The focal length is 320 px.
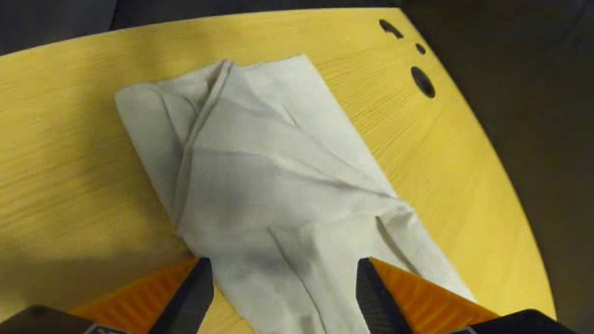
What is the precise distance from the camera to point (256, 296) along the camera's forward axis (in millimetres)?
155

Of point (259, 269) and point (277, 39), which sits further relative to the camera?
point (277, 39)

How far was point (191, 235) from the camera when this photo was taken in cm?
14.5

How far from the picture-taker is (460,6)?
0.385 metres

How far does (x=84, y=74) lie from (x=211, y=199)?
9.9cm

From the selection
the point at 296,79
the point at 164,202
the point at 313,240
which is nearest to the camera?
the point at 164,202

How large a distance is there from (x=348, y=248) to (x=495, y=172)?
0.392 metres

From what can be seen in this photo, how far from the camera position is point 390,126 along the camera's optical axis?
301 mm

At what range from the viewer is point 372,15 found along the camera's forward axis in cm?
40.2

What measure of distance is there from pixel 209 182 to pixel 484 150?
46.6cm

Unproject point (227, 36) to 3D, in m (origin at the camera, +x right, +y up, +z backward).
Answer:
(-0.049, 0.103, -0.201)

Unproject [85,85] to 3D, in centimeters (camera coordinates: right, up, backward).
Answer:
(-10.6, 4.2, -12.8)

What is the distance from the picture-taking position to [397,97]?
33.6 cm

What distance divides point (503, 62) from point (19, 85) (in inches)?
21.51

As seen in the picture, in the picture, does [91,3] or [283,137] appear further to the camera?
[91,3]

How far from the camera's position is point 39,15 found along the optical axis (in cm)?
29.5

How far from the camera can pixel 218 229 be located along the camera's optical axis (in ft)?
0.505

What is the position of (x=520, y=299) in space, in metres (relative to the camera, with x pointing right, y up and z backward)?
(0.362, -0.266, -0.385)

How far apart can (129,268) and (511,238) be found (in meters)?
0.516

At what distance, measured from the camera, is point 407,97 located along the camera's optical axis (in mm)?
351

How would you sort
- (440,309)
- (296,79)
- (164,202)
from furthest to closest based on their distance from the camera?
(296,79) > (164,202) > (440,309)

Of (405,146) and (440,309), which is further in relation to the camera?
(405,146)
